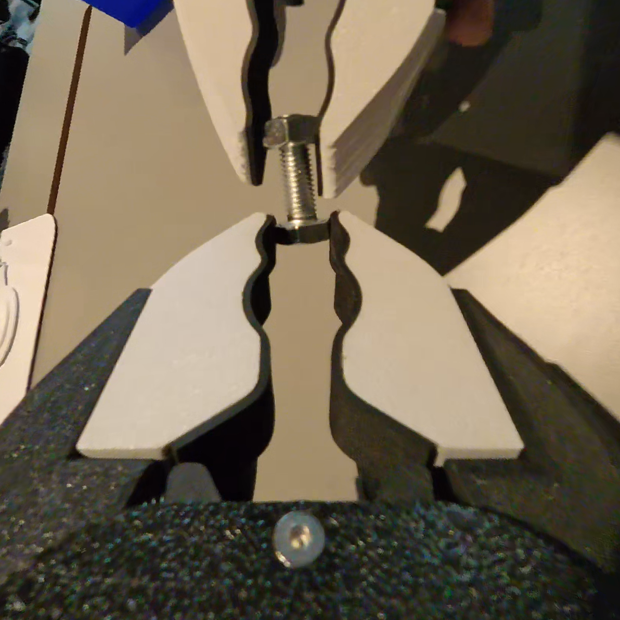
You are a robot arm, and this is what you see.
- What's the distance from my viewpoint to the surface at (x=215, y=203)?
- It's 10.4 inches away.
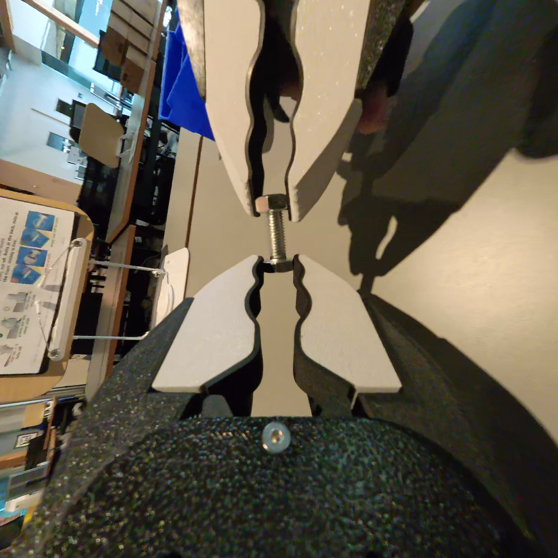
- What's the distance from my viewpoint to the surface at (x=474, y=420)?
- It's 4.7 inches away.
